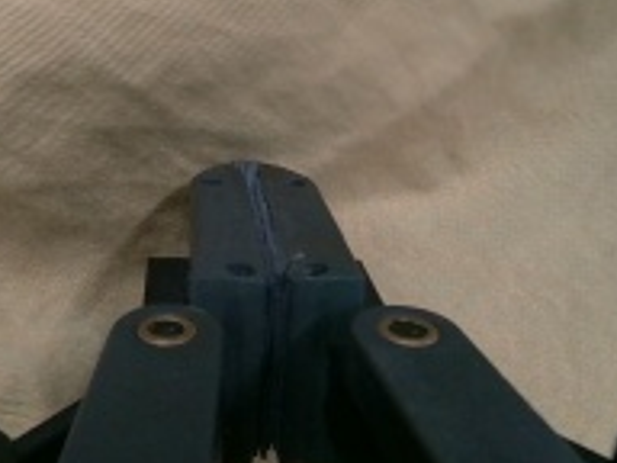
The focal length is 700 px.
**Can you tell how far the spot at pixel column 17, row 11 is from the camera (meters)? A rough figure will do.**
Maybe 0.09 meters.

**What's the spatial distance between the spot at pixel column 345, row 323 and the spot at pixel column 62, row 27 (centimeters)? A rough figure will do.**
Around 6 centimeters, point to point.

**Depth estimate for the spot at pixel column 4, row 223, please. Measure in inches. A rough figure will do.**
Approximately 4 inches.

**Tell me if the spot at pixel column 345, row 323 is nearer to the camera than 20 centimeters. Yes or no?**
Yes.

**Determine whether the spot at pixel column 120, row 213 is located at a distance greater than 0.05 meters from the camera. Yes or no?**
Yes.

